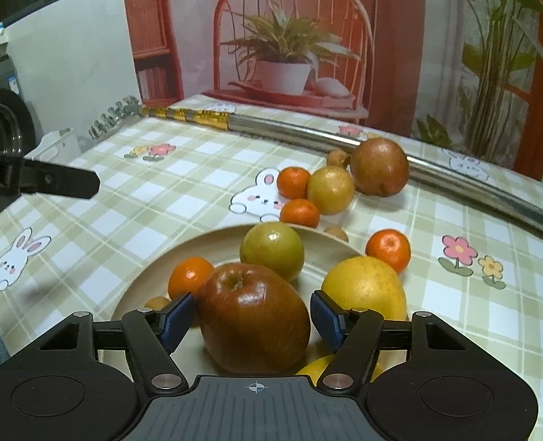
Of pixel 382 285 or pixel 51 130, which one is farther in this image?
pixel 51 130

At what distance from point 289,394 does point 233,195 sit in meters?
0.279

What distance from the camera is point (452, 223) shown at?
0.278 meters

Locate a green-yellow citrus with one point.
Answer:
(272, 250)

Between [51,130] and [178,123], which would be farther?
[51,130]

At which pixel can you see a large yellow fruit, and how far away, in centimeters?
(364, 291), 15.6 centimeters

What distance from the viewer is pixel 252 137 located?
43.3 centimetres

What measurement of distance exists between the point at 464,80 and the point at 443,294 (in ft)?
1.812

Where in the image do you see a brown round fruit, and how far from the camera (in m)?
[380,166], 0.283 m

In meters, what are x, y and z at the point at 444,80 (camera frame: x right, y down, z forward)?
(0.393, -0.315, 0.517)

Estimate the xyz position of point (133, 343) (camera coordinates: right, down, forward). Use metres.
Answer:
(-0.038, 0.034, 0.069)

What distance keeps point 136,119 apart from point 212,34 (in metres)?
0.332

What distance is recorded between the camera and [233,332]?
0.114 meters

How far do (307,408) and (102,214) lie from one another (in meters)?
0.329

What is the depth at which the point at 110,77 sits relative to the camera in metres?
1.046

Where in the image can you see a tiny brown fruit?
(157, 302)

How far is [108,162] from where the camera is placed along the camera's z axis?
402 millimetres

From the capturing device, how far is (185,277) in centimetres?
16.6

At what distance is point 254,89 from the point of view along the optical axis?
730 millimetres

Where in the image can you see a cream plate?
(204, 244)

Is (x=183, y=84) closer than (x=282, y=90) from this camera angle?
No

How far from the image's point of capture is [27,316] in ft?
0.620

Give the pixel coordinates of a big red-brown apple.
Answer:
(253, 318)
